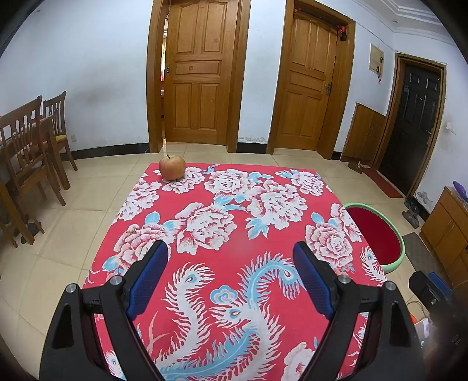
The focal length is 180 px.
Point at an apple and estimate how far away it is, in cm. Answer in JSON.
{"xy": [172, 167], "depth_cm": 42.3}
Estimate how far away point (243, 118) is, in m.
1.79
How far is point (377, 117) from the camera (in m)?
1.79
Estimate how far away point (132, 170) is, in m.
1.56
